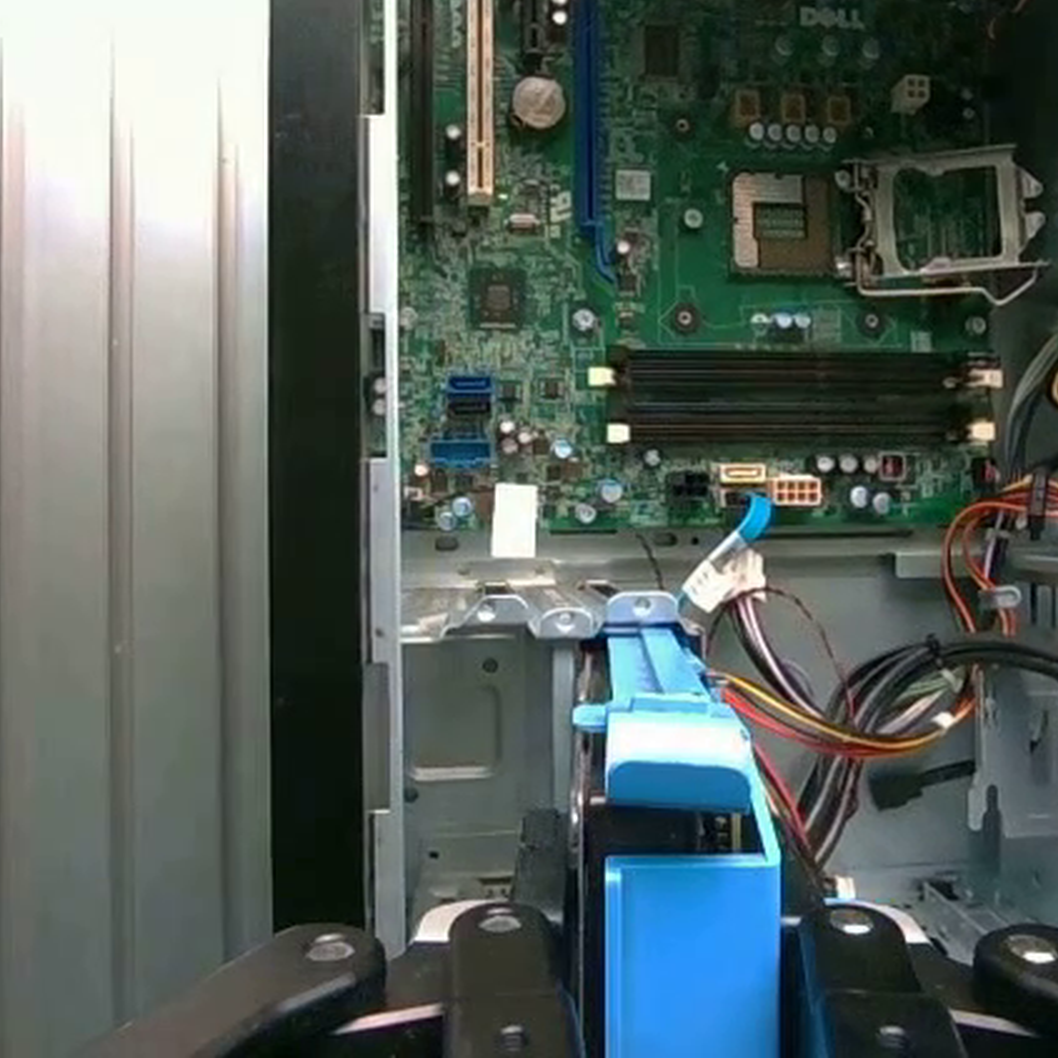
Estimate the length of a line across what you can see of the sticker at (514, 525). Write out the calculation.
Physical size ~ 2.2 cm
Edge pixels: (513, 557), (516, 487)
Apparent size = sqrt((516 - 513)**2 + (557 - 487)**2) = 70 px
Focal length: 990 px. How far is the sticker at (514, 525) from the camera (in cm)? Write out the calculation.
Distance = focal length * physical size / apparent size = 990 * 2.2 / 70 = 31.1 cm
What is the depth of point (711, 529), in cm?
38.6
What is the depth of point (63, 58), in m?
0.37
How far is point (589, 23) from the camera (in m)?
0.37
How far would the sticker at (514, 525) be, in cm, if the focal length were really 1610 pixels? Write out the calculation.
Distance = focal length * physical size / apparent size = 1610 * 2.2 / 70 = 50.6 cm
